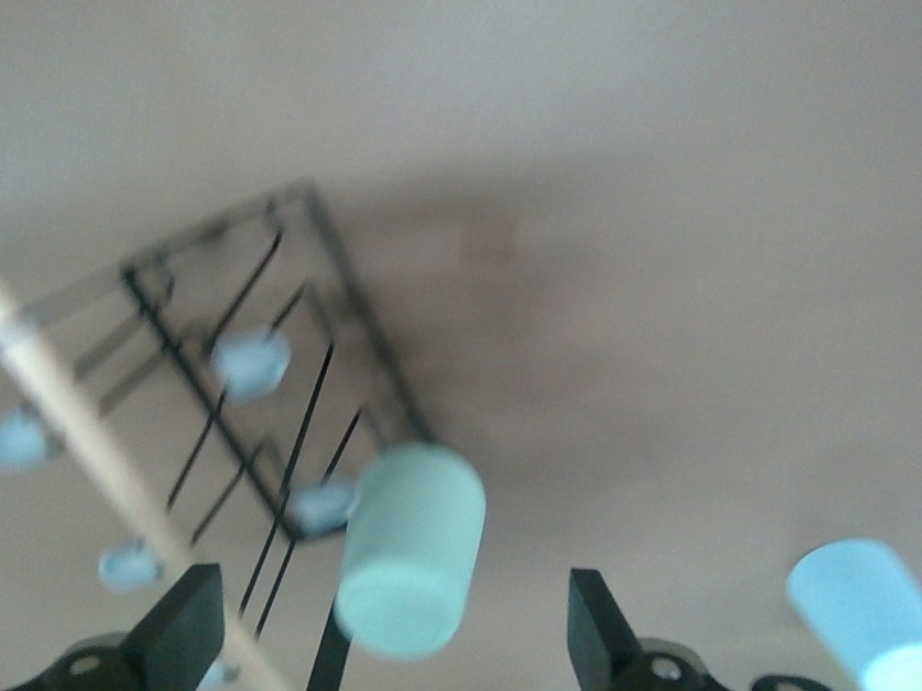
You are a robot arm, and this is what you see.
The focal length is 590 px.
Query: Does the light blue cup at <866, 615> have to be shifted right or left in the frame to come in line with the gripper?
Result: Left
Query: Toward which side of the frame must the pale green cup at <410, 550> be moved to get to the light blue cup at <866, 615>? Say left or right.
Result: Right
Query: In which vertical direction, as seen in the image, should the gripper move to get farther from the light blue cup at <866, 615>?
Result: Up
